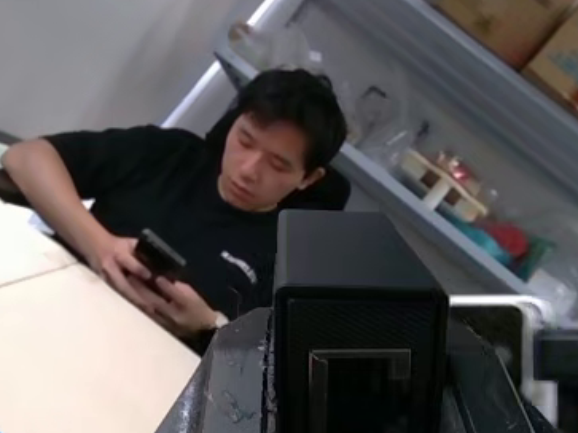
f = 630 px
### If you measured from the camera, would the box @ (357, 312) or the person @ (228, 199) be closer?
Looks like the box.

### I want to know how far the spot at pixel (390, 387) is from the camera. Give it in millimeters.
Maybe 72 mm.

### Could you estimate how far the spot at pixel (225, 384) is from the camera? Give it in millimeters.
It's roughly 73 mm from the lens.

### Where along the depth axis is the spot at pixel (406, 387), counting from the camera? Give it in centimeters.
7.2 cm or so.

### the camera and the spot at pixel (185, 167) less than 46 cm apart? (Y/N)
N

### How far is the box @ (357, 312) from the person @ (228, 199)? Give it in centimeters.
Best guess: 104.2 cm.

